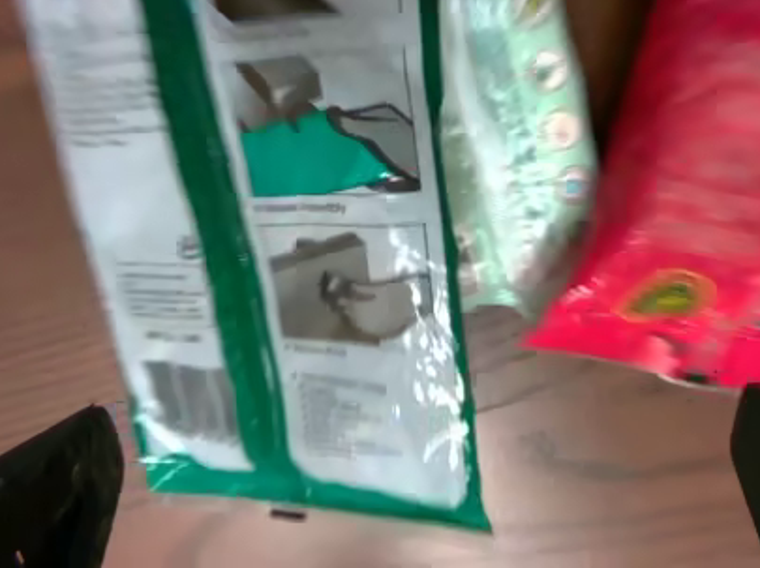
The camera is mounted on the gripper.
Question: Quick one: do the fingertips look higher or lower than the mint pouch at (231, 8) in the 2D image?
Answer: lower

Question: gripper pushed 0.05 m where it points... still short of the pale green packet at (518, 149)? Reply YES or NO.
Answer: YES

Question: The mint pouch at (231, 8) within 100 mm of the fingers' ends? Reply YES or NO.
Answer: NO

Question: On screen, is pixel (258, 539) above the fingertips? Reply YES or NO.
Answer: NO

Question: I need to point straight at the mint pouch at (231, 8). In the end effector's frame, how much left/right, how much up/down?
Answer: left 4.9 cm / up 5.7 cm

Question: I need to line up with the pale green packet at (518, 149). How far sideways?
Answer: right 3.4 cm

